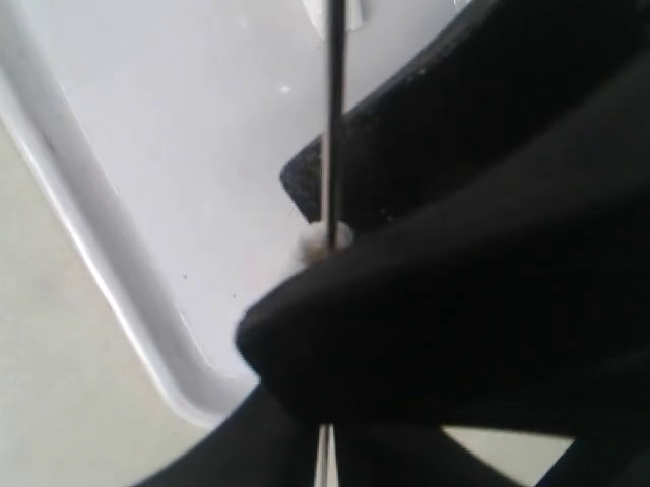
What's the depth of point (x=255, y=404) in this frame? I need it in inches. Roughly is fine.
3
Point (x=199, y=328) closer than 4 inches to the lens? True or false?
false
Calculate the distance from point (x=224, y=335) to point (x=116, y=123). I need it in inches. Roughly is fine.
3
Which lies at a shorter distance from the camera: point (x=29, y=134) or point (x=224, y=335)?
point (x=29, y=134)
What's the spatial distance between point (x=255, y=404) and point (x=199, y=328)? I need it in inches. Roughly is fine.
5
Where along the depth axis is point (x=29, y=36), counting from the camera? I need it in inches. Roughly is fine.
6
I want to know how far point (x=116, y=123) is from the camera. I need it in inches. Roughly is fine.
7
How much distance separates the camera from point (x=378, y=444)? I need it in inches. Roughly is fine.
3
